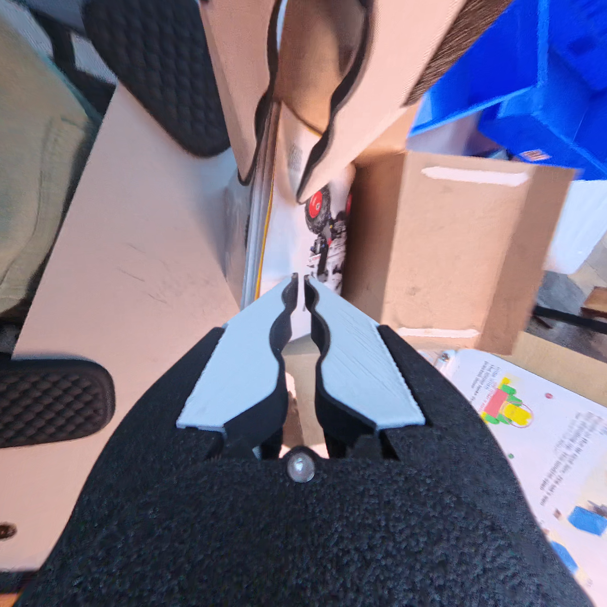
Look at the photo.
Identify the one closer to the camera: the spot at column 561, row 89 or the spot at column 199, row 176. Reply in plain English.
The nearer one is the spot at column 199, row 176.
The spot at column 307, row 35 to the spot at column 199, row 176, how far? A rough figure will do. Reply in plain English.
About 28cm apart.
camera to the spot at column 307, row 35 distance pls
A rough figure will do. Reply in plain English.
11cm from the camera.
How much extra distance from the camera does the spot at column 385, row 159 have compared with the spot at column 267, row 334? A rough figure will do. Reply in plain English.
Something like 8cm.
From the camera's point of view, which is nearer: the spot at column 447, row 118 or the spot at column 115, row 26? Reply in plain English.
That would be the spot at column 115, row 26.
Next, the distance between the spot at column 385, row 159 and the spot at column 267, row 334. A rough figure will do. Reply in plain English.
My estimate is 16cm.
Find the distance between the spot at column 447, row 118 and the spot at column 561, row 89. A rough figure will do. Reply in plain English.
Best guess: 38cm.
